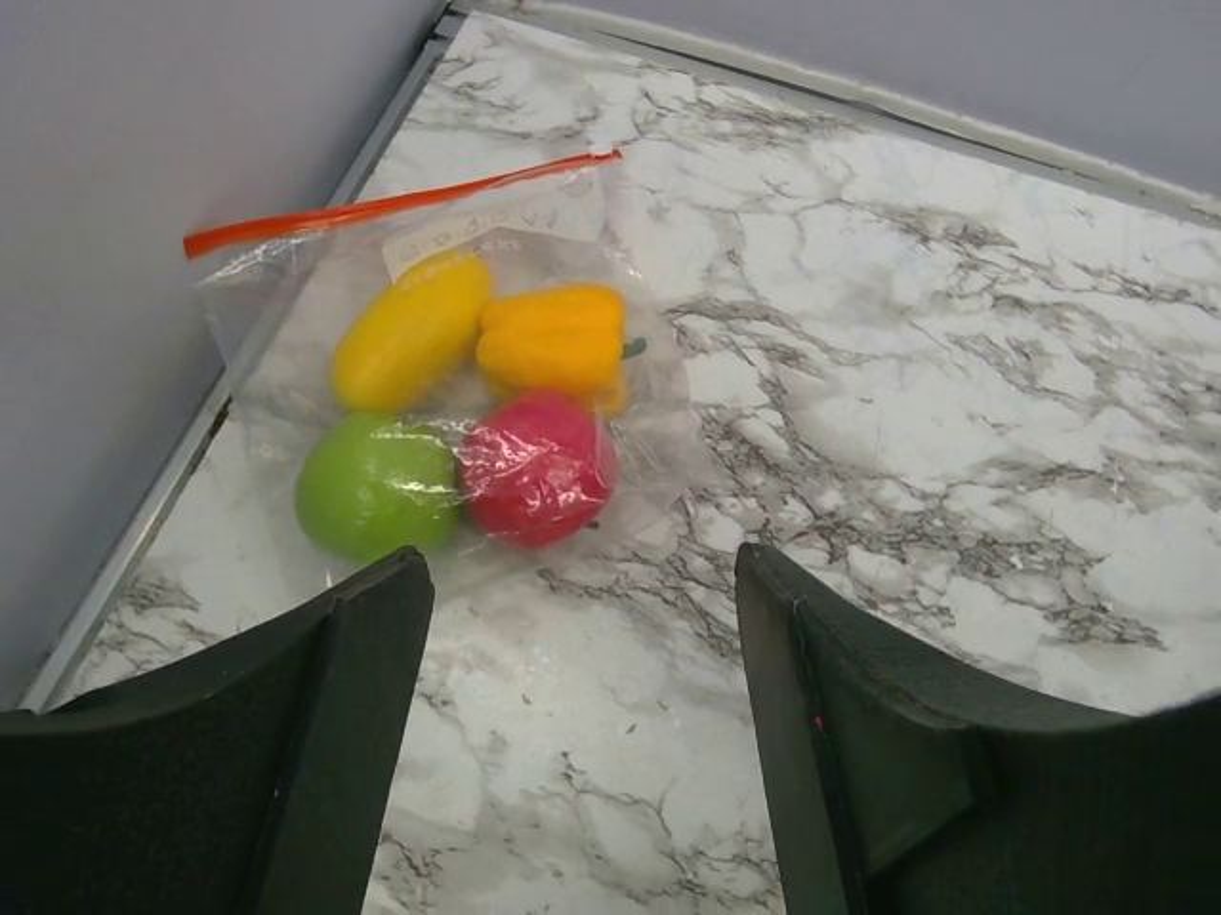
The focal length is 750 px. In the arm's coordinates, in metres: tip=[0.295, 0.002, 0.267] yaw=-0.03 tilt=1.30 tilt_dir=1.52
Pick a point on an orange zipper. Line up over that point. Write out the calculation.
Orange zipper: pixel (294, 223)
Going straight down, the gripper lands at: (563, 707)
Offset right in the image ≈ -0.166 m
Offset up in the image ≈ 0.270 m
Image right, in the arm's axes = (cos(yaw), sin(yaw)) = (cos(-0.03), sin(-0.03)) = (1.000, -0.030)
Image up, in the arm's axes = (-sin(yaw), cos(yaw)) = (0.030, 1.000)
Move = offset right × image right + offset up × image up = -0.166 × (1.000, -0.030) + 0.270 × (0.030, 1.000) = (-0.158, 0.275) m
Goal = tip + move = (0.295, 0.002) + (-0.158, 0.275) = (0.137, 0.277) m
Distance to move = √((-0.158)² + 0.275²) = 0.317 m
Lined up to begin with (within 0.02 m)? 0.317 ≥ 0.02, so no
